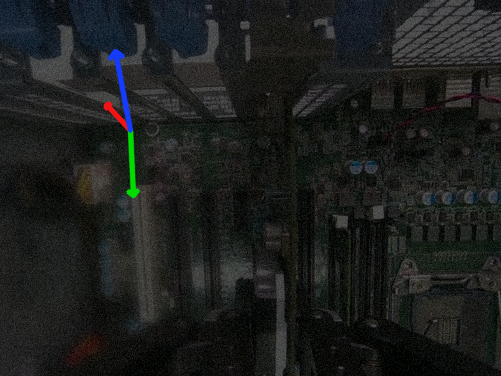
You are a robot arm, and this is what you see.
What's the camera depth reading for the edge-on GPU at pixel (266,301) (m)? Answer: about 0.112 m
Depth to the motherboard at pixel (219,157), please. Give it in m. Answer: about 0.194 m
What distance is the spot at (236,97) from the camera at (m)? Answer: about 0.122 m
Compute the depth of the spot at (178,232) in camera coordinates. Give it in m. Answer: about 0.197 m
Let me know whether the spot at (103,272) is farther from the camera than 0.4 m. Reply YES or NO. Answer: NO
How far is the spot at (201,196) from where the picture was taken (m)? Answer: about 0.192 m
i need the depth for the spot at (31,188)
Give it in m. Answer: about 0.136 m
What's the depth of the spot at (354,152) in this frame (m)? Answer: about 0.193 m
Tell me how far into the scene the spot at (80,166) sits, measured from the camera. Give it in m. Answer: about 0.173 m
